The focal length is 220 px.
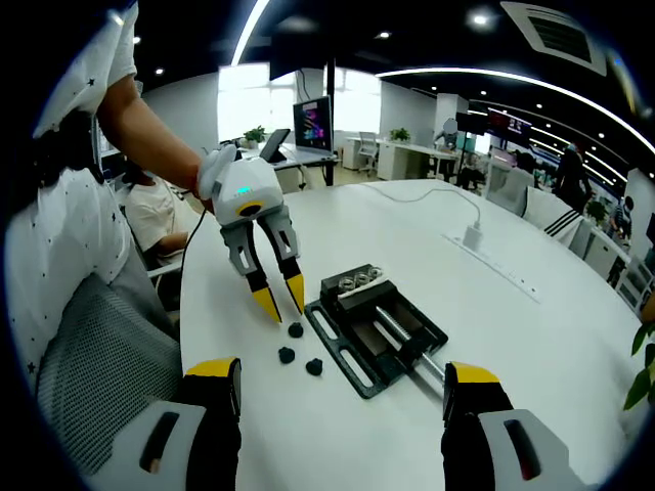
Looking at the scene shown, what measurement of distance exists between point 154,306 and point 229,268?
159 millimetres

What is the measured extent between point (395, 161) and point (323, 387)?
387.4cm

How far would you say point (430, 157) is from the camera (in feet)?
12.191

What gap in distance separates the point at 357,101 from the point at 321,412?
17.783ft

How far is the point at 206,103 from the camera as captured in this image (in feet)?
8.786

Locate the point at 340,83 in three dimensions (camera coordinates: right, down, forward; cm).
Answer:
(6.0, -389.8, 360.8)

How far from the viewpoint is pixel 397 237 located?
0.476 m

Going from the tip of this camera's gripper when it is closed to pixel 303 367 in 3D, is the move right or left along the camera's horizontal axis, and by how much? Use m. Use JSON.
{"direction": "left", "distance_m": 0.042}

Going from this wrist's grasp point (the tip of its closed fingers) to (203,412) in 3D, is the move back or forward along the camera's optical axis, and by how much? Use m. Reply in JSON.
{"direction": "back", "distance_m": 0.069}

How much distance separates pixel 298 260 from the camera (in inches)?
15.31

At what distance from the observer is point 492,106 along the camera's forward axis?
3.515 metres

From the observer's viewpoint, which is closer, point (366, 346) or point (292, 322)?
point (366, 346)

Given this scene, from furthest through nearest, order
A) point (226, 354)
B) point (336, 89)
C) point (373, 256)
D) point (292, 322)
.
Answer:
point (336, 89), point (373, 256), point (292, 322), point (226, 354)

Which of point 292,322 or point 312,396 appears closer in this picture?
point 312,396

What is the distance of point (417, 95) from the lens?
4479mm

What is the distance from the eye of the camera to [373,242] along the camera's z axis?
449 millimetres

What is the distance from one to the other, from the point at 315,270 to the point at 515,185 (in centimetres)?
177.7

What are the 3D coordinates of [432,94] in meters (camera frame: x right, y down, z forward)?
(2.724, -4.767, 4.442)

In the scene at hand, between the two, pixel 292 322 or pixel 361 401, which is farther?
pixel 292 322

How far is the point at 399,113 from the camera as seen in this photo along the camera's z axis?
4574 millimetres

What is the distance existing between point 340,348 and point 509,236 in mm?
650

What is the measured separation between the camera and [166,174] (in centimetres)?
22.4

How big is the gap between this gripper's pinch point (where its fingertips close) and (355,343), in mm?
117

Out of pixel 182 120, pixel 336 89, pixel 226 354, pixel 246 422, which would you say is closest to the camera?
pixel 246 422

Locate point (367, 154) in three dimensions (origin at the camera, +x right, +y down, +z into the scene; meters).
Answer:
(0.594, -2.063, 3.869)

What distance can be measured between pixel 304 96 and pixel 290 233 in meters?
4.725

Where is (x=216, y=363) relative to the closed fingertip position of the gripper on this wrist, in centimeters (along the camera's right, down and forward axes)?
(-6.8, -0.7, -3.3)
